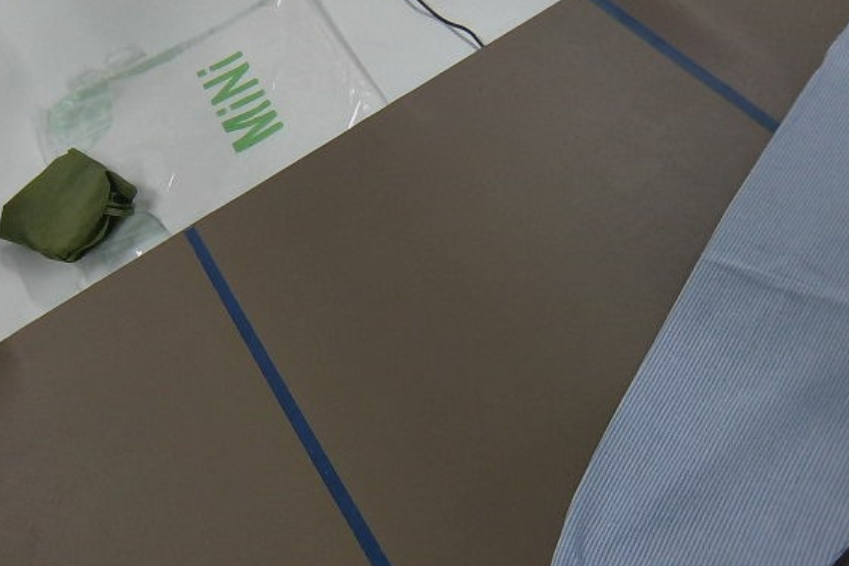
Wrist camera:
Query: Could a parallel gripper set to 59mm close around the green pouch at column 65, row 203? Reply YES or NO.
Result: NO
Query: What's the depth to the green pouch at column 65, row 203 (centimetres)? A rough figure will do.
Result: Depth: 72cm.
